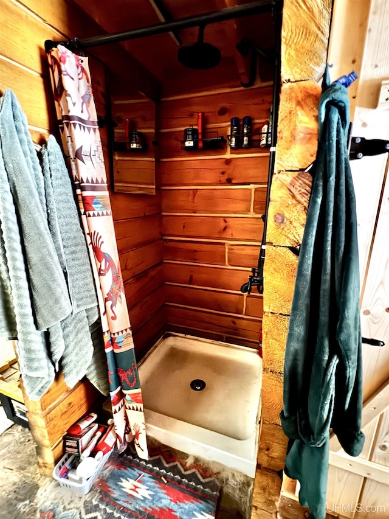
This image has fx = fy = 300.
1. How far is the green hanging fabric at x=326, y=317 from the white shower pan at x=204, y=399? A rough figure will do.
3ft
2. For this image, determine the depth of the orange cylindrical bottle at x=200, y=128. A rough figure will do.
5ft
3. What is the distance between the camera and the white shower pan at x=204, y=399? A rough figure will do.
5ft
